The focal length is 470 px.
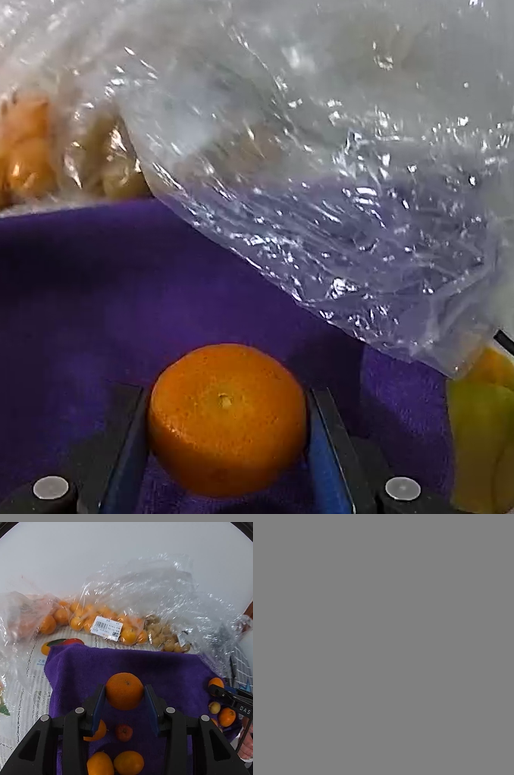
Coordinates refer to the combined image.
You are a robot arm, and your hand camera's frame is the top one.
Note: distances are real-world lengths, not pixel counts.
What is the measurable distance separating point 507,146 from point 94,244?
0.149m

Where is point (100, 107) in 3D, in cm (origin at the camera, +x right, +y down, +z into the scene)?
(-7.4, -7.2, 20.7)

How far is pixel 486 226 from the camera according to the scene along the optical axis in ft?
0.396

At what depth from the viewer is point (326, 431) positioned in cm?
9.9

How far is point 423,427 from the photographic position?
0.106 m

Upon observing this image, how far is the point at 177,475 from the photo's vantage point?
10.1 centimetres

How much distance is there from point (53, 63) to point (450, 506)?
0.893ft

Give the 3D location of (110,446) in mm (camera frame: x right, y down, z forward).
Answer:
(-30, 40, 89)

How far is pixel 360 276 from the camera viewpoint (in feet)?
0.424

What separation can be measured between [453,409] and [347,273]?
0.063 meters

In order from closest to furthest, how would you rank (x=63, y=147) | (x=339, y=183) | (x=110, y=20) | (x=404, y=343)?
(x=404, y=343) < (x=339, y=183) < (x=110, y=20) < (x=63, y=147)

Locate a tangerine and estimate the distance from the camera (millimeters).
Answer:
[227,419], 100 millimeters

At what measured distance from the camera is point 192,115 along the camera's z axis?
16.6 cm

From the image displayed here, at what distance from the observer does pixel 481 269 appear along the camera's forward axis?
0.383ft

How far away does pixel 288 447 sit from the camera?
101 mm

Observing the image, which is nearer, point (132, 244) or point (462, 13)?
point (462, 13)

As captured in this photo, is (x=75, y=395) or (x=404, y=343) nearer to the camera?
(x=404, y=343)

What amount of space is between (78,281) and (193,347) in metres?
0.058
